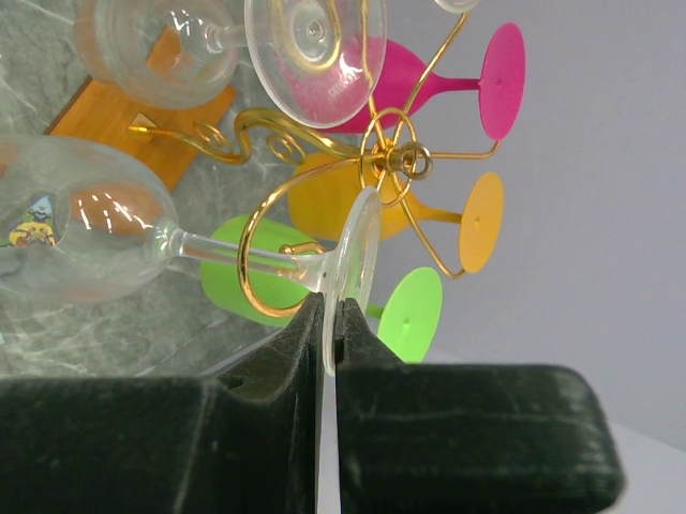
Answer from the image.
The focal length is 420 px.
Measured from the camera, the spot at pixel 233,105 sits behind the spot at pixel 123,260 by 34.8 centimetres.
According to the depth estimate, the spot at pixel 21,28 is 34.8 centimetres from the camera.
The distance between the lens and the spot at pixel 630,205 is 46.8 centimetres.
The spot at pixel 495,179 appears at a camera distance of 31.0 centimetres.
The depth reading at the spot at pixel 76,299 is 16.8 centimetres.
